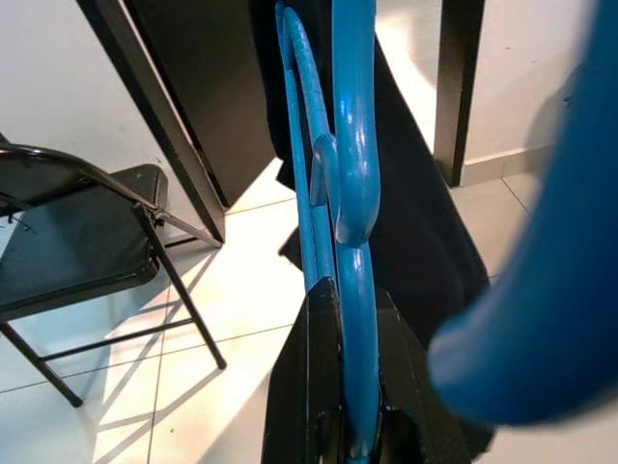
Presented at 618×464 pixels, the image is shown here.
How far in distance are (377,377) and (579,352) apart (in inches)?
1.41

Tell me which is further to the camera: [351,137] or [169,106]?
[169,106]

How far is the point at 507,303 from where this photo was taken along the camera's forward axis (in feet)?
0.25

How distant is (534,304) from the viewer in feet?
0.23

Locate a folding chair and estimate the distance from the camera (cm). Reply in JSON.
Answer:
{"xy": [77, 226], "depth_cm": 87.7}

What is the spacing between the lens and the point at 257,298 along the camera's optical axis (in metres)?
1.07

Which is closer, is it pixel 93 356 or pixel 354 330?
pixel 354 330

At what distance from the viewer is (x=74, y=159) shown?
2.110 feet

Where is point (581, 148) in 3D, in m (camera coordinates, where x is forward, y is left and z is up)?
(0.066, -0.046, 0.013)

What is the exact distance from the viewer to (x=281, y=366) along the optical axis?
74 mm

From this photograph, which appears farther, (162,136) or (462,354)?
(162,136)

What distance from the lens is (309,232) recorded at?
0.15 metres

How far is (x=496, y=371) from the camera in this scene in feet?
0.26

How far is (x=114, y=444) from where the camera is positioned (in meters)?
0.91

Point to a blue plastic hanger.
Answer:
(351, 144)

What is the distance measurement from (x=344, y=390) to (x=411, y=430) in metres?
0.01

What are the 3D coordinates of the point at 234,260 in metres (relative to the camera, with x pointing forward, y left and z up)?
(1.177, 0.224, -0.099)

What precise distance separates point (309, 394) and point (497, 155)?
1208 millimetres

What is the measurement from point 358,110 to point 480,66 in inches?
40.81
